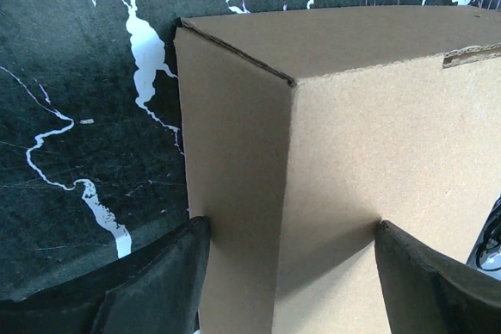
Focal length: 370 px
Is the cardboard seen at 360,108 to the gripper's left or to its right?

right

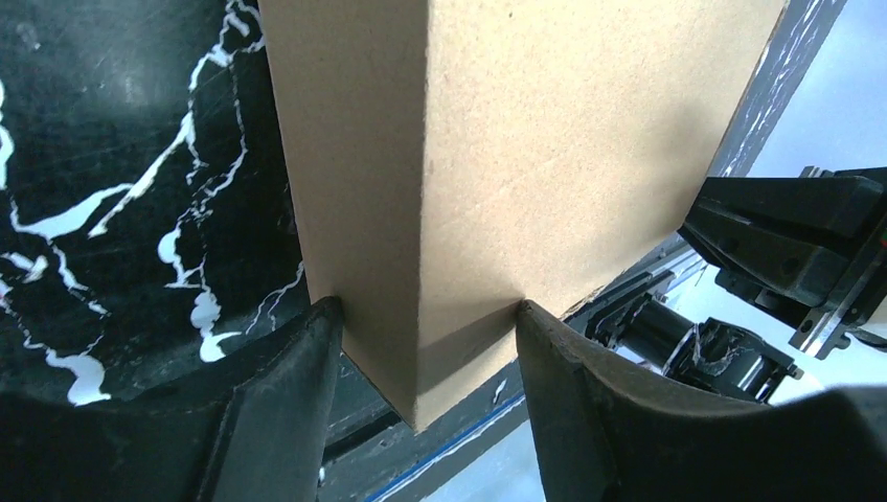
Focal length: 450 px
Is the cardboard seen at 503,128 to the gripper's left or to its right?

right

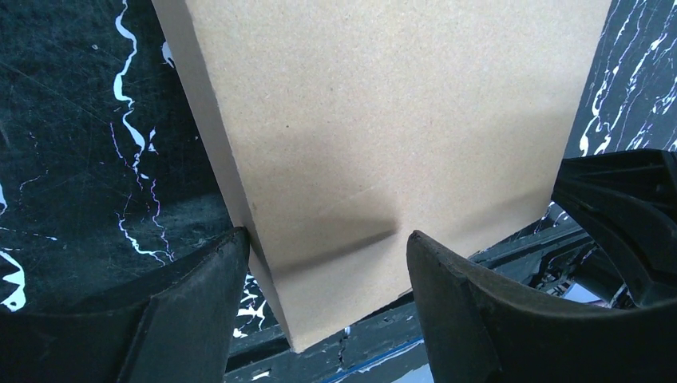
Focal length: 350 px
Is the cardboard seen at 384,111 to the gripper's left or to its right?

right

